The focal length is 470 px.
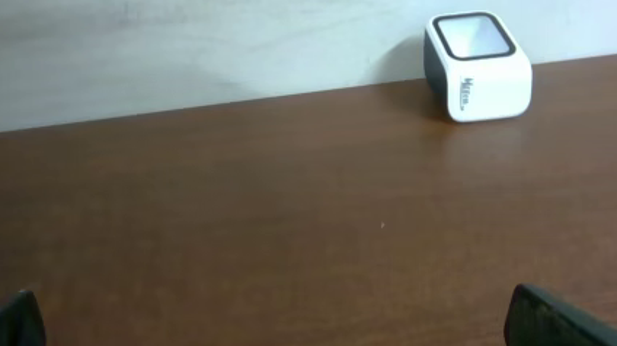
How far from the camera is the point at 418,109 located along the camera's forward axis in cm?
57.6

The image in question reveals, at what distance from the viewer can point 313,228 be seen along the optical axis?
0.404 metres

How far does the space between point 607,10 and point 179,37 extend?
562 millimetres

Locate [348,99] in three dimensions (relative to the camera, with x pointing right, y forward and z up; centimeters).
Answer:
(5.1, 61.6, 9.6)

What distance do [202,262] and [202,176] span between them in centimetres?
12.9

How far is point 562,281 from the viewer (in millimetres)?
340

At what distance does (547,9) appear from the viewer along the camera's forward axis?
24.53 inches

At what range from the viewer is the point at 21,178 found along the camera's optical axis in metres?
0.509

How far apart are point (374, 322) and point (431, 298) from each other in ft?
0.146

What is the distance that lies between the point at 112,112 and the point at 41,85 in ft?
0.315

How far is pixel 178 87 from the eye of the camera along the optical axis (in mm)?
619

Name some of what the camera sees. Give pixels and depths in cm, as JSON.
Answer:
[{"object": "scanner", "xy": [479, 67], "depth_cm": 50.8}]

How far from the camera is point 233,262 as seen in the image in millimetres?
378

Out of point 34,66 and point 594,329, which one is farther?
point 34,66

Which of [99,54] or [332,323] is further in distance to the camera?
[99,54]

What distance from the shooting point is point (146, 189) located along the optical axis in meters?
0.474

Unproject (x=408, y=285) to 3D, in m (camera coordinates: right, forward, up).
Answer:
(0.070, 0.345, -0.080)

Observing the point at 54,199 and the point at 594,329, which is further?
the point at 54,199
